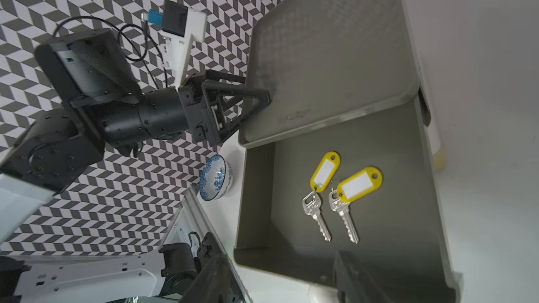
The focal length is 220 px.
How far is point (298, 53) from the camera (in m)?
0.254
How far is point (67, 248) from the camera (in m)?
0.624
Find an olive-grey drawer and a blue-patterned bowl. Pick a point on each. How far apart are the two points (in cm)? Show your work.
Olive-grey drawer: at (393, 203), depth ~ 19.2 cm
Blue-patterned bowl: at (216, 181), depth ~ 60.2 cm
Difference across the image ~ 24.3 cm
Depth difference = 60.2 - 19.2 = 41.0 cm
Distance = sqrt(difference across the image**2 + depth difference**2) = sqrt(24.3**2 + 41.0**2) = 47.7 cm
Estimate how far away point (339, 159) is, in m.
0.236
